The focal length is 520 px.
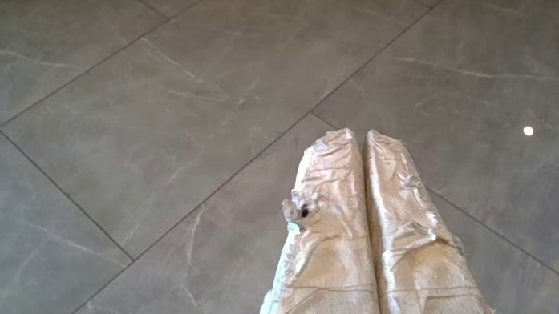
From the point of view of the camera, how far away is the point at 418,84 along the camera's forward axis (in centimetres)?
102.2

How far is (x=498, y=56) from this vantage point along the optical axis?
1.063m

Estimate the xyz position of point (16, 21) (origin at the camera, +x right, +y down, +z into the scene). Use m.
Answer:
(-0.582, -0.300, 1.197)

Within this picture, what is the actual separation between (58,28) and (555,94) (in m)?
1.053

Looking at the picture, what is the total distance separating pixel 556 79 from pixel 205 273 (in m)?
0.784

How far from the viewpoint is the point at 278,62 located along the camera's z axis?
1.075 m

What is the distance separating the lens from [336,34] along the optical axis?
1.125 meters

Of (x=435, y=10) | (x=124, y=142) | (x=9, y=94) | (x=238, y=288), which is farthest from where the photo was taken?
(x=435, y=10)

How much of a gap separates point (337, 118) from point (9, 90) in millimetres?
651

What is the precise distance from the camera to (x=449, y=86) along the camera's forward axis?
3.321 ft

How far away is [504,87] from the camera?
1006 mm

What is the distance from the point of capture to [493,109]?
972mm

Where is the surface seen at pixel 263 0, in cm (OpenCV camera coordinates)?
(-3.6, -35.8, 120.7)

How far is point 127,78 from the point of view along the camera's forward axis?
1.067 meters

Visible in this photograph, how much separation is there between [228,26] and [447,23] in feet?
1.577

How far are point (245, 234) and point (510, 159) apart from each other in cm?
48.8

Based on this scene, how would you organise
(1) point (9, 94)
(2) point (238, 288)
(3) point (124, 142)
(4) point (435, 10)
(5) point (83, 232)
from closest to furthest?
(2) point (238, 288)
(5) point (83, 232)
(3) point (124, 142)
(1) point (9, 94)
(4) point (435, 10)

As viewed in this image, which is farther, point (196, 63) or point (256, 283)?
point (196, 63)

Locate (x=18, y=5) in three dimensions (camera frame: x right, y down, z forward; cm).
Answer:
(-59.4, -34.6, 123.4)

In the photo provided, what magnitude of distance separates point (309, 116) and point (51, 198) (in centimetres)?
47.1

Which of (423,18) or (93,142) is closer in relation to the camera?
(93,142)

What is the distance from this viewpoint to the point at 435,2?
118.0cm
